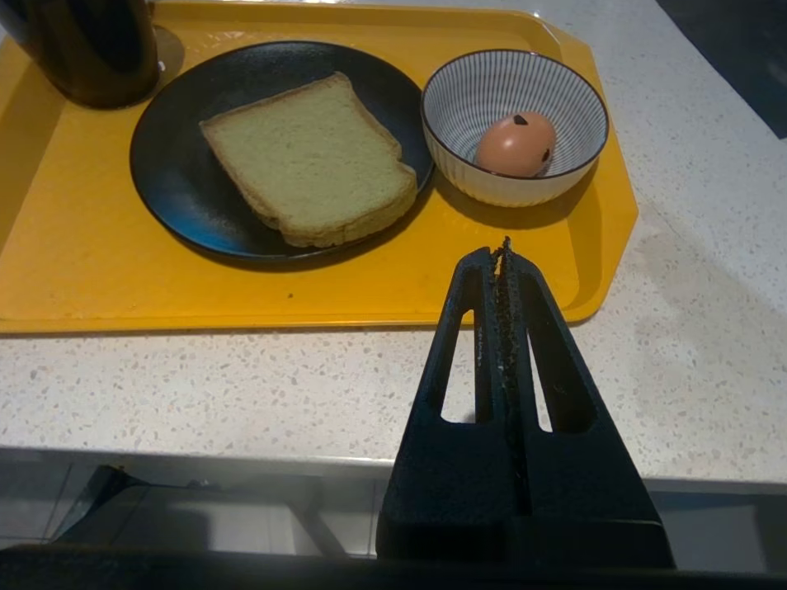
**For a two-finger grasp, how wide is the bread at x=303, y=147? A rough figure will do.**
I'd say 4 in.

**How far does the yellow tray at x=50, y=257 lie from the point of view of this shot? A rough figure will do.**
About 13 in from the camera.

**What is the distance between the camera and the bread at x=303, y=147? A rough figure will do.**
Looks like 13 in.

